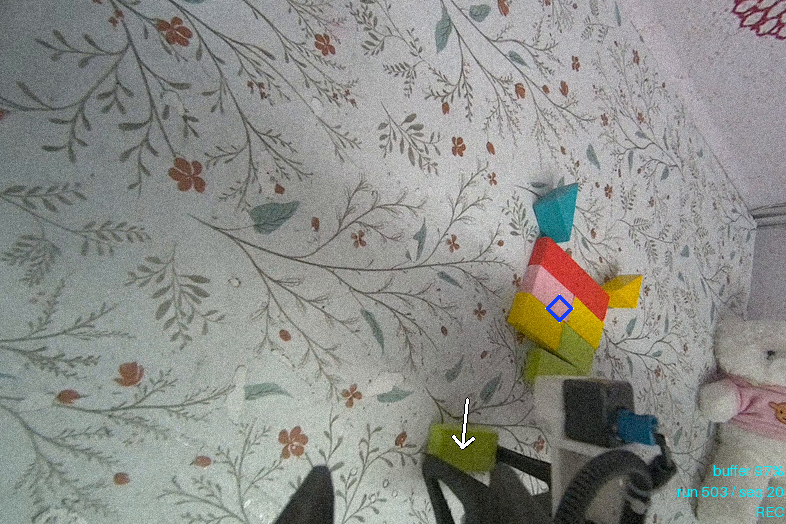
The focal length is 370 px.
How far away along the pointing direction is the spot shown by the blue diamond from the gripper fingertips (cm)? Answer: 24.9cm
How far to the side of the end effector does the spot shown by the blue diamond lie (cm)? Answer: 14.1cm to the right
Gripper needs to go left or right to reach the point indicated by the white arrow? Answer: right
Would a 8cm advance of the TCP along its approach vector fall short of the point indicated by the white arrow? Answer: yes
